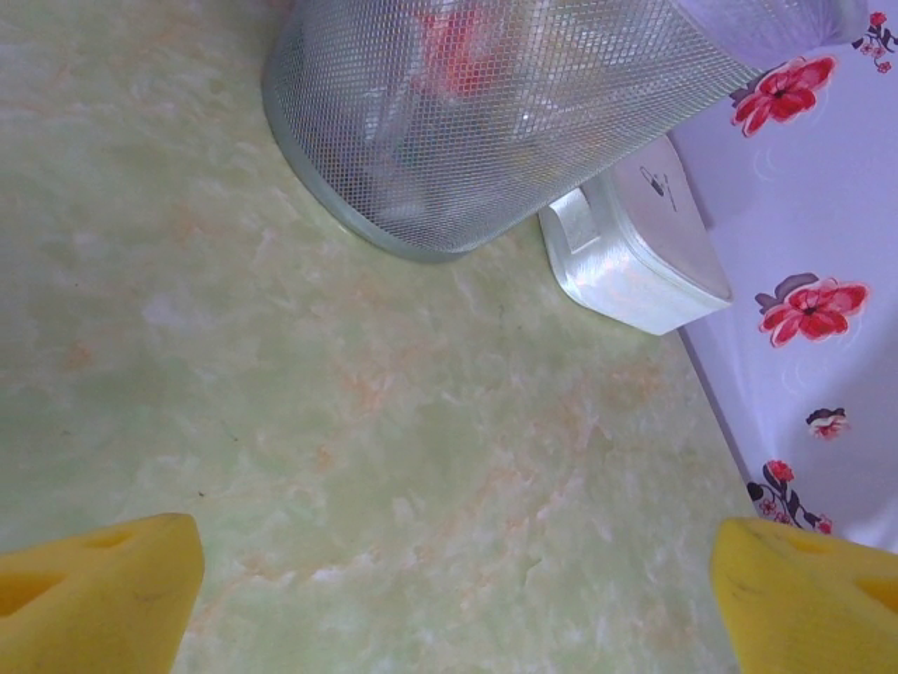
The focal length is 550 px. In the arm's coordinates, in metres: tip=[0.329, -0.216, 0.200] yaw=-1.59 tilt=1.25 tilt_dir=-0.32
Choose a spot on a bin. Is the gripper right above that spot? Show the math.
Bin: pixel (491, 127)
Going straight down, the gripper lands at: (137, 623)
Offset right in the image ≈ 0.072 m
Offset up in the image ≈ 0.249 m
Image right, in the arm's axes = (cos(yaw), sin(yaw)) = (cos(-1.59), sin(-1.59)) = (-0.019, -1.000)
Image up, in the arm's axes = (-sin(yaw), cos(yaw)) = (1.000, -0.019)
Move = offset right · image right + offset up · image up = 0.072 · (-0.019, -1.000) + 0.249 · (1.000, -0.019) = (0.248, -0.077) m
Goal = tip + move = (0.329, -0.216) + (0.248, -0.077) = (0.577, -0.293) m
Length of the move = √(0.248² + (-0.077)²) = 0.260 m
Lined up (within 0.02 m)? 0.260 ≥ 0.02, so no
